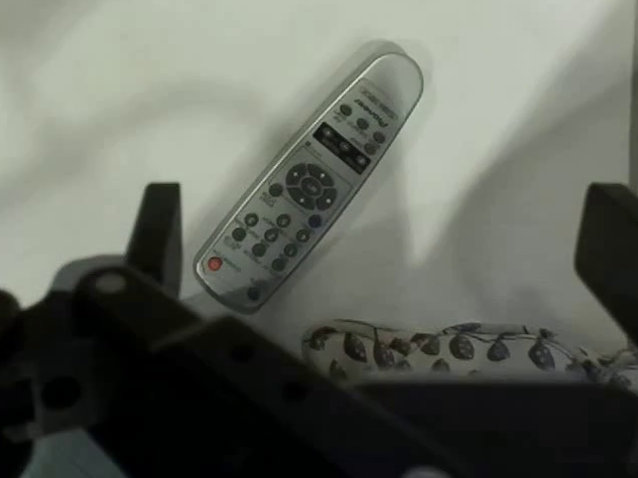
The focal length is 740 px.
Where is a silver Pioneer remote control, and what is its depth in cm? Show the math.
Pixel: (309, 183)
Edge pixels: (213, 299), (413, 61)
Size in the image = √((413 - 213)² + (299 - 61)²) = 311 px
Real size ≈ 16.9 cm
Depth = focal length × real size / size in the image = 740 × 16.9 / 311 = 40.2 cm
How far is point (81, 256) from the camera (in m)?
0.41
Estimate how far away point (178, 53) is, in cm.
40.0
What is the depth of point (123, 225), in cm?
40.6
